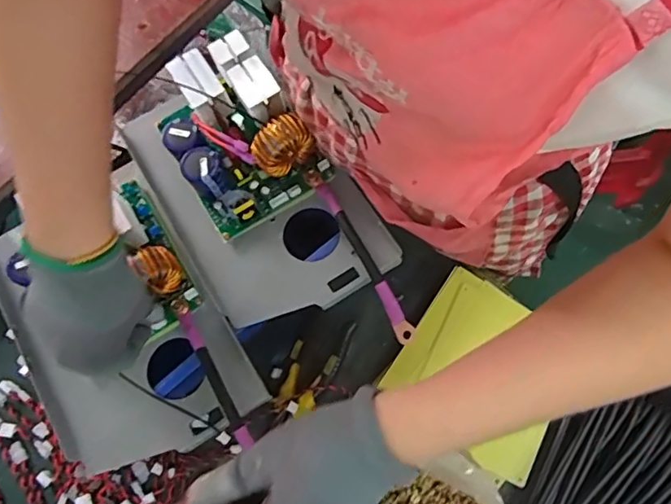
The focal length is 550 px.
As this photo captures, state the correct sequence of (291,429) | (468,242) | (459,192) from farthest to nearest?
1. (468,242)
2. (291,429)
3. (459,192)

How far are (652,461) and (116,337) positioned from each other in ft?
1.539

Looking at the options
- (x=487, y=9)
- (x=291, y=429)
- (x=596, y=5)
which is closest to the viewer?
(x=596, y=5)

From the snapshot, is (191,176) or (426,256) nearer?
(191,176)

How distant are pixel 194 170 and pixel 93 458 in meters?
0.260

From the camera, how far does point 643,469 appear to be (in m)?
0.485

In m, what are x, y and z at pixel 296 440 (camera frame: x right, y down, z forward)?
(-0.021, 0.101, 0.298)

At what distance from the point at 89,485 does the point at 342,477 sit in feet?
1.185

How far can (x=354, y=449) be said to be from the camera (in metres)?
0.295

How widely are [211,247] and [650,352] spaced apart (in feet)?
1.246

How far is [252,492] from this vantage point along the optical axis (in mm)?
304

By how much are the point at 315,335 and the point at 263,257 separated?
0.101 metres

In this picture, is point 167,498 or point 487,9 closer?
point 487,9

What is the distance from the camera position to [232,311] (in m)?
0.507

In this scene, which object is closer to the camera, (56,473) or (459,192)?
(459,192)

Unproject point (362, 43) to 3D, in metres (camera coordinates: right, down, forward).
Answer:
(0.012, -0.093, 0.249)

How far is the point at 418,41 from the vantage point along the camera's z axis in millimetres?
222

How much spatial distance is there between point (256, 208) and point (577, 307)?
0.311 meters

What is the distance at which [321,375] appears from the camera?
547mm

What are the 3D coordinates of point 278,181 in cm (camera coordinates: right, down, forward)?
(-5.3, -6.7, 52.6)

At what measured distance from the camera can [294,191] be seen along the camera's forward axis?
0.525 metres

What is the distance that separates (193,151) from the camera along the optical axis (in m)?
0.504

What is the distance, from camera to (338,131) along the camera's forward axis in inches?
17.19
